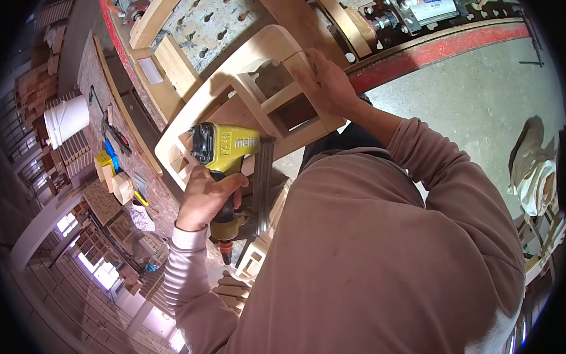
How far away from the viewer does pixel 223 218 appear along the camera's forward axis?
1.010ft

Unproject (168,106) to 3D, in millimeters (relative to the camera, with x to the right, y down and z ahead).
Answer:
(-393, -241, 540)

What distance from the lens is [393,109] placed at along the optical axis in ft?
3.202

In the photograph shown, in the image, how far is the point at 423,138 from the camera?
0.226m

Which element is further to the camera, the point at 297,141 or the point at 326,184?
the point at 297,141

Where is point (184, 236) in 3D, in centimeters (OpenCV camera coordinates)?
(-15.6, 9.6, 26.5)

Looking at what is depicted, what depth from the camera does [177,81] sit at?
1.707ft

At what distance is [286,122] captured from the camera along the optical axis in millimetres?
421

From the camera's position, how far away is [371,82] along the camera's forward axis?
1.039ft

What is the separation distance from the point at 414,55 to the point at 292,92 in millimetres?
268

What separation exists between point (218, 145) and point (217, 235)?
0.549 ft

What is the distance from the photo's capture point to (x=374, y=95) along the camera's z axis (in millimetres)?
986

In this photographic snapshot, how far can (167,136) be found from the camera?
0.472 metres

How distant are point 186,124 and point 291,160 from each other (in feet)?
3.281

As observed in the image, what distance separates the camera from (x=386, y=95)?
958mm

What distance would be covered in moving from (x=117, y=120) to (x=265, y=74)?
2.742 feet

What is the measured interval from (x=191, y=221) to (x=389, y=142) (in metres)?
0.332

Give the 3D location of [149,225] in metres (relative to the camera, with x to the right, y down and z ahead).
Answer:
(-0.934, 0.345, 1.079)

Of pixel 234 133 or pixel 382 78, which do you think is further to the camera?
pixel 382 78

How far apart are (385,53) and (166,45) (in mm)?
664

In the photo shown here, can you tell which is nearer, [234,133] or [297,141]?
[234,133]
